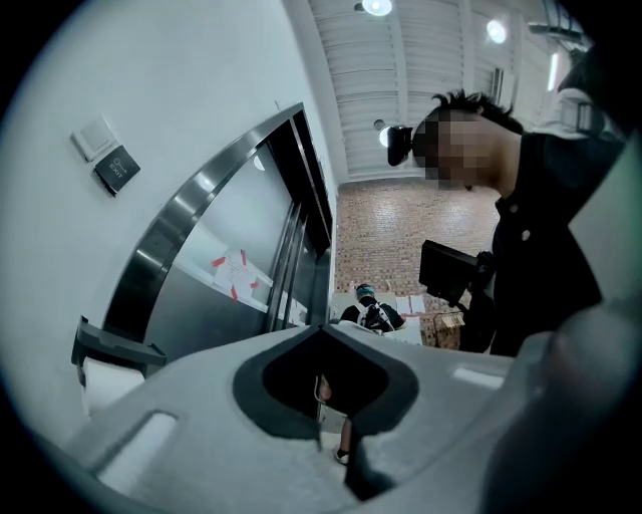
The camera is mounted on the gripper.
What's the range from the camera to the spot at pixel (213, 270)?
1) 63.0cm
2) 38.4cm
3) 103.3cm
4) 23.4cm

1

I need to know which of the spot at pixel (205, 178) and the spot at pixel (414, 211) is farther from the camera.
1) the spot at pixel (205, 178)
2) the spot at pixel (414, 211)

2

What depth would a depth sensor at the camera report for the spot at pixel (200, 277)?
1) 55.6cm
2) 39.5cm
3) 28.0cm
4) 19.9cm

1

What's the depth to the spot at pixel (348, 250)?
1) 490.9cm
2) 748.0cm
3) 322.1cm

3

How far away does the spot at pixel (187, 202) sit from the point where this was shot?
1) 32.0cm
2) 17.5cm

1

